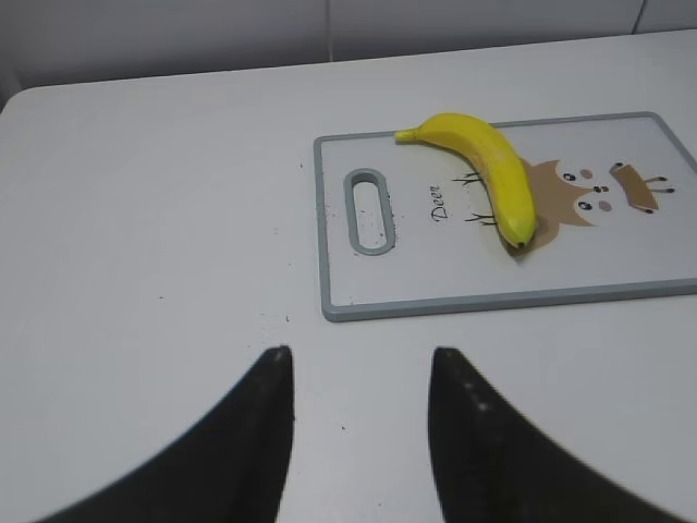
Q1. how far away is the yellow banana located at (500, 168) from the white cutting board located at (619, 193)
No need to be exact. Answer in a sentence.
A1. The distance of the white cutting board located at (619, 193) from the yellow banana located at (500, 168) is about 11 cm.

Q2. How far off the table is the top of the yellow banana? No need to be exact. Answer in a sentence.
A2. The top of the yellow banana is 4 cm above the table.

